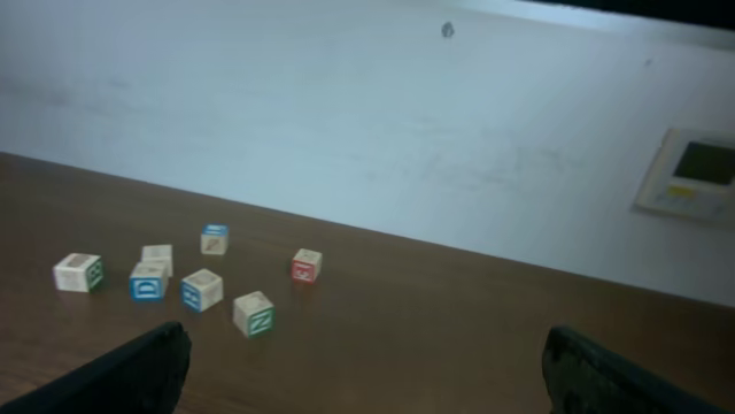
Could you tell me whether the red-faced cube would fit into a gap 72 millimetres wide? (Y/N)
Y.
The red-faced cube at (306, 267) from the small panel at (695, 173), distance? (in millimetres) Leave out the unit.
577
